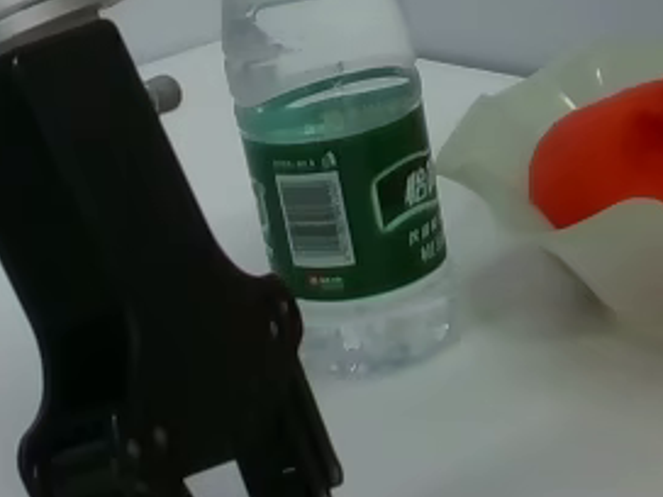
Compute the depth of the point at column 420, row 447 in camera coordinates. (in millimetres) The range from the camera to the point at column 420, row 447 is 430 mm.
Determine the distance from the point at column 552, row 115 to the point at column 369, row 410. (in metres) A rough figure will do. The 3D distance between the point at column 552, row 115 and the point at column 369, row 410 comes to 0.15 m.
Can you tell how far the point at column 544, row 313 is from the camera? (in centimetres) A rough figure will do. Measured from the camera, the point at column 544, row 313 is 50 cm away.
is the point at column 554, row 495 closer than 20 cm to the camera no
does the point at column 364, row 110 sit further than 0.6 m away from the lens no
